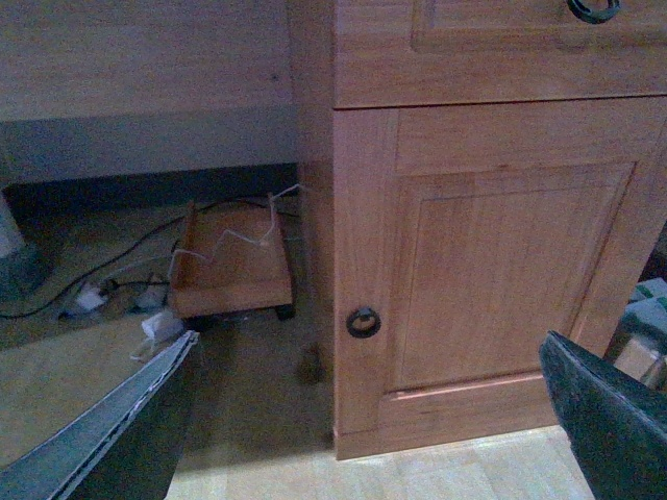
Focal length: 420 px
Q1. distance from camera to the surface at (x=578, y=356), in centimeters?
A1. 8.8cm

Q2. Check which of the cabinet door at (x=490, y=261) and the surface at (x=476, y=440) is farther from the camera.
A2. The surface at (x=476, y=440)

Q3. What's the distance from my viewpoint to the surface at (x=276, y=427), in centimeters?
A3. 69.2cm

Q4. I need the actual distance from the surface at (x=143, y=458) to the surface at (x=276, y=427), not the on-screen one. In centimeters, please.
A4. 66.9cm

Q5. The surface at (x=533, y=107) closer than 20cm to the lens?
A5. No

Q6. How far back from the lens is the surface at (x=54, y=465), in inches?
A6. 2.4in

